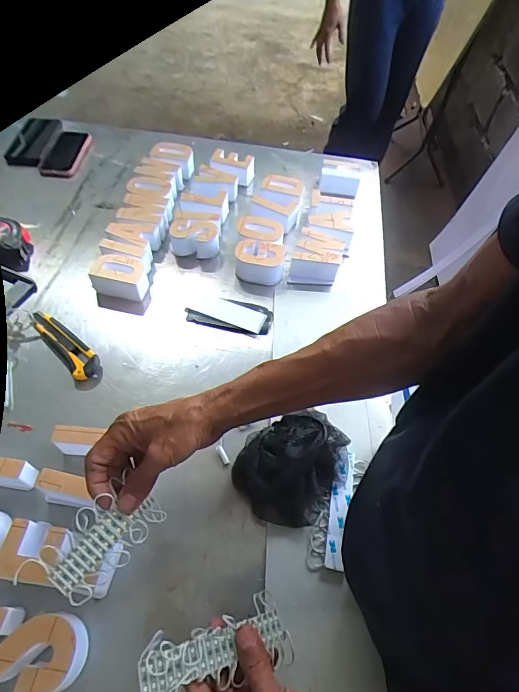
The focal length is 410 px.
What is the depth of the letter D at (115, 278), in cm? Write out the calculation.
Opposite edges: (89, 278), (148, 278)
True span across the line of sight ≈ 9.8 cm
Span in pixels = 148 - 89 = 59 px
Distance from the camera = focal length × true span / span in pixels = 410 × 9.8 / 59 = 68.1 cm
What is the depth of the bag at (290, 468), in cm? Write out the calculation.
Opposite edges: (313, 409), (271, 523)
True span across the line of sight ≈ 15.1 cm
Span in pixels = √((313 - 271)² + (523 - 409)²) = 121 px
Distance from the camera = focal length × true span / span in pixels = 410 × 15.1 / 121 = 51.2 cm
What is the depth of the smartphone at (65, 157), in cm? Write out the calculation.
Opposite edges: (80, 132), (52, 177)
True span across the line of sight ≈ 11.3 cm
Span in pixels = √((80 - 52)² + (177 - 132)²) = 53 px
Distance from the camera = focal length × true span / span in pixels = 410 × 11.3 / 53 = 87.4 cm
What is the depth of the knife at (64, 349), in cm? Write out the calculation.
Opposite edges: (37, 311), (92, 380)
True span across the line of sight ≈ 13.2 cm
Span in pixels = √((92 - 37)² + (380 - 311)²) = 88 px
Distance from the camera = focal length × true span / span in pixels = 410 × 13.2 / 88 = 61.5 cm
